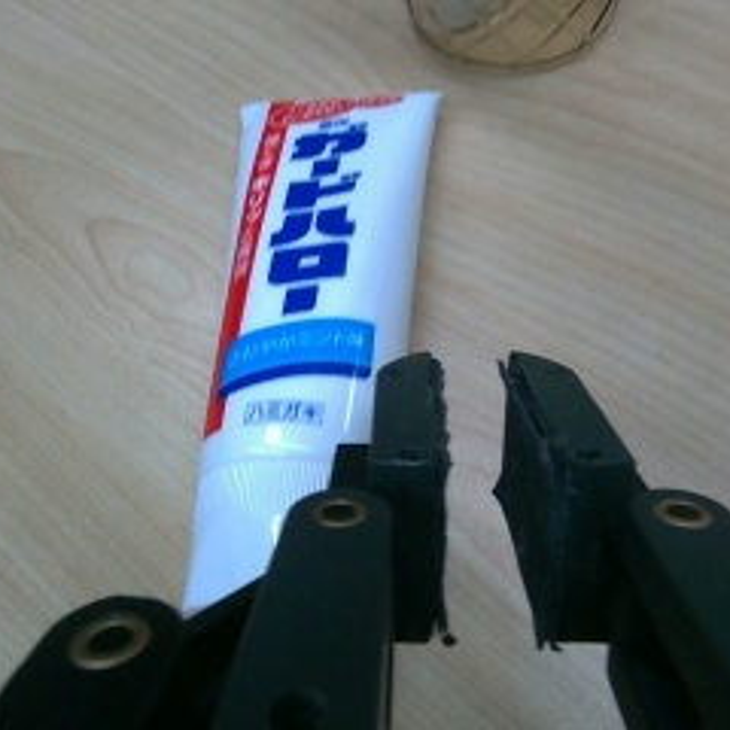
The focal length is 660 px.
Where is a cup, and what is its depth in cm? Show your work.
Position in the image: (497, 34)
Endpoints: (421, 34), (597, 34)
Span in pixels = 597 - 421 = 176 px
Real span ≈ 5.6 cm
Depth = focal length · real span / span in pixels = 660 · 5.6 / 176 = 21.0 cm
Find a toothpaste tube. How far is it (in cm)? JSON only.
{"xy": [336, 153], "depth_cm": 17.4}
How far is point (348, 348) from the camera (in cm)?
13.4
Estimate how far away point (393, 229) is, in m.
0.157
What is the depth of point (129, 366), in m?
0.174
